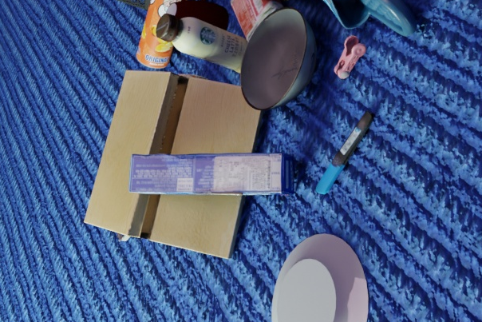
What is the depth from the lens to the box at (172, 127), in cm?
110.1
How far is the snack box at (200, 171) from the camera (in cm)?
100.0
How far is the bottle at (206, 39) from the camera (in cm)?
112.4
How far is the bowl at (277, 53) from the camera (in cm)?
103.9
